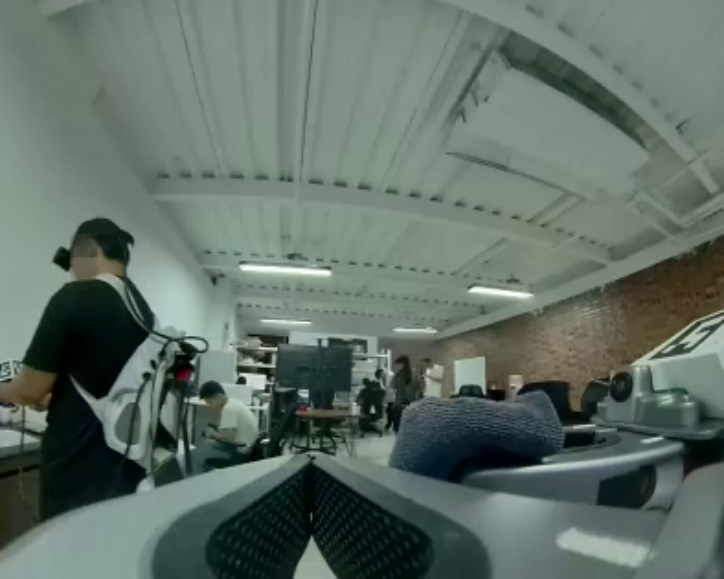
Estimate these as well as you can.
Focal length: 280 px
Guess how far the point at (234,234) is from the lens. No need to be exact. 3.0 meters
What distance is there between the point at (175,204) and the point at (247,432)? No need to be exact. 2.3 meters
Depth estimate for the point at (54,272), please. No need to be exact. 0.9 meters
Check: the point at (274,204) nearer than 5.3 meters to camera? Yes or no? yes
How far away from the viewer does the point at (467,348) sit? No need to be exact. 4.9 meters
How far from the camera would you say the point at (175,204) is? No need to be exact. 2.3 meters
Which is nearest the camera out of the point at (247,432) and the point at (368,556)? the point at (368,556)
